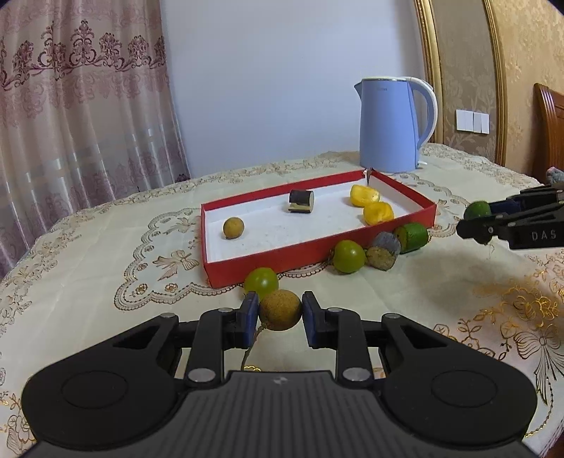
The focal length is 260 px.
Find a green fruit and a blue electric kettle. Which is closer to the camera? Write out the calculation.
Green fruit: at (349, 256), depth ~ 26.9 cm
Blue electric kettle: at (390, 140), depth ~ 54.8 cm
Compare the depths: 26.9 < 54.8
Closer to the camera: green fruit
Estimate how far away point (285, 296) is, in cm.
13.6
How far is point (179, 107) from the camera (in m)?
1.231
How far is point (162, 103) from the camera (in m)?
1.186
